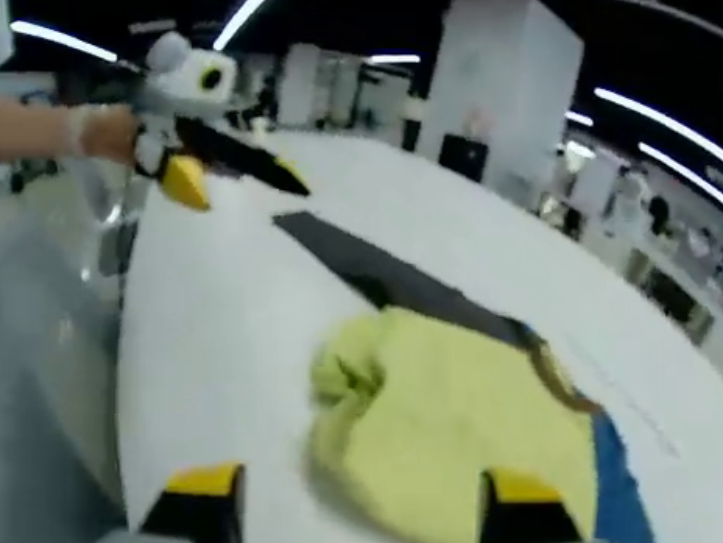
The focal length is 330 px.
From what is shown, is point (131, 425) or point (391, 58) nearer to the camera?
point (131, 425)

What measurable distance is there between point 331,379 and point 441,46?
348.5 cm

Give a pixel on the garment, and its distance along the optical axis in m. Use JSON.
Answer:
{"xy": [443, 422], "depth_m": 0.258}

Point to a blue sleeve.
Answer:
(619, 504)

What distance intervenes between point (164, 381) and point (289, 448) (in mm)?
129

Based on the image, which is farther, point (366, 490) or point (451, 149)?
point (451, 149)

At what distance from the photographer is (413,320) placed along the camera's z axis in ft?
1.225

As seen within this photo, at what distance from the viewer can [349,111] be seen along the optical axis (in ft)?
19.252

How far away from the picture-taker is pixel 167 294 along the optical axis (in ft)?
1.119

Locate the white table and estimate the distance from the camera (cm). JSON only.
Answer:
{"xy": [217, 367], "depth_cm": 26.8}

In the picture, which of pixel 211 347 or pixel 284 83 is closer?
pixel 211 347

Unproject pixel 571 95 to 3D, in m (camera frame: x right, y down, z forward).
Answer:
(2.123, -1.907, 2.514)

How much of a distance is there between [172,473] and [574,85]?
389.9cm

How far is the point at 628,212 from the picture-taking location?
1730 millimetres

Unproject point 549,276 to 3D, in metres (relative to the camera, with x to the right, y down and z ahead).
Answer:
(0.402, -0.001, 0.622)

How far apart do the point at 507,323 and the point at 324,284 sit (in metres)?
0.253

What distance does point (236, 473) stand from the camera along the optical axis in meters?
0.086

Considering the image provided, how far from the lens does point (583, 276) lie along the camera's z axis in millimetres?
694

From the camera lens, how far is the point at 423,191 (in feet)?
3.158

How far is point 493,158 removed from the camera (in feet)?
8.246
